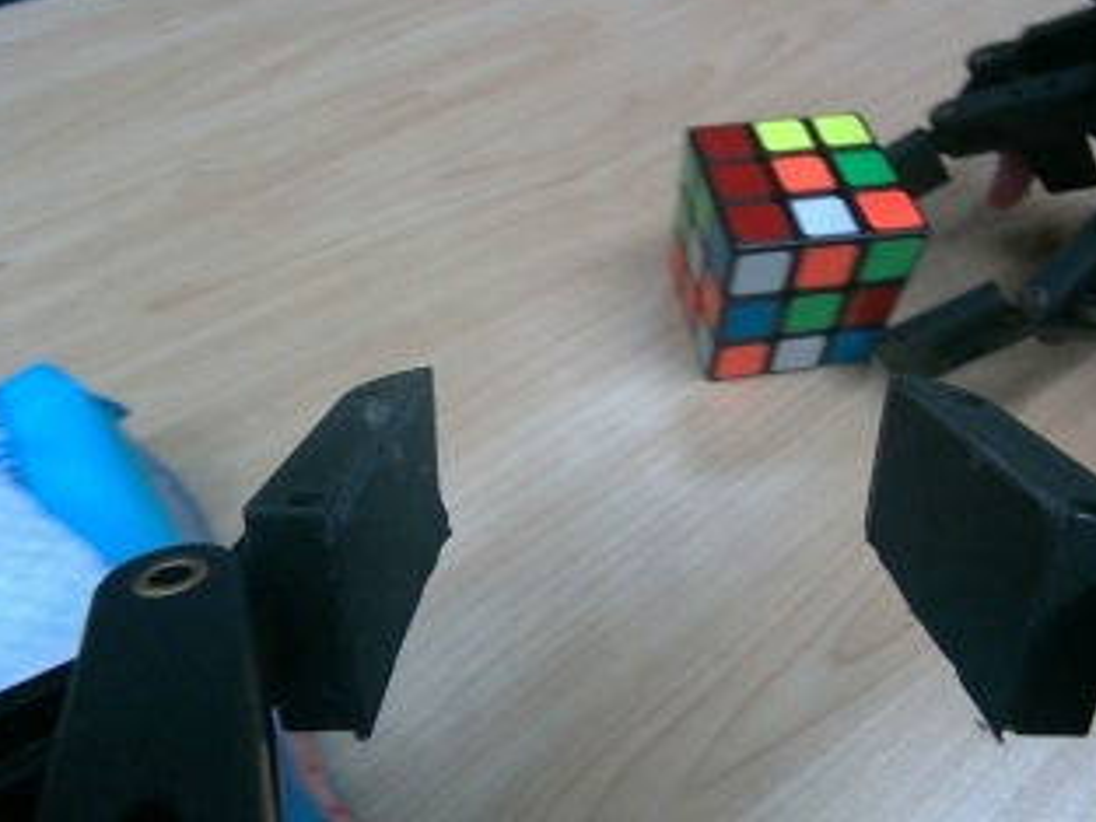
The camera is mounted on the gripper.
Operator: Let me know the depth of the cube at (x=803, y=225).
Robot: 20.3 centimeters.
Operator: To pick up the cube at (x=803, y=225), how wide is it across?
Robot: I'd say 8.1 centimeters.
